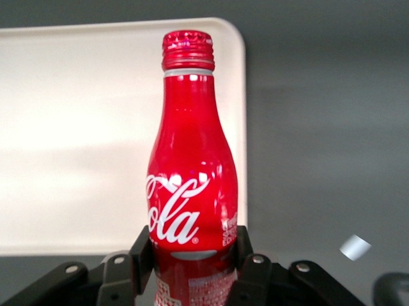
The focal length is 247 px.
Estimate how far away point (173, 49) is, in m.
0.12
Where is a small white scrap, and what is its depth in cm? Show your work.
Pixel: (354, 247)
Endpoints: (346, 256), (363, 240)
Size in the image = √((363 − 346)² + (256 − 240)²) = 23 px
Actual size ≈ 3.0 cm
Depth = focal length × actual size ÷ size in the image = 247 × 3.0 ÷ 23 = 32.2 cm
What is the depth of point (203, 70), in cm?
12.3
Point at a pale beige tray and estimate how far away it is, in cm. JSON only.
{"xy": [77, 128], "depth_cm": 29.5}
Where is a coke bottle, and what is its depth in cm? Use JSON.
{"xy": [191, 172], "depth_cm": 11.6}
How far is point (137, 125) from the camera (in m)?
0.29
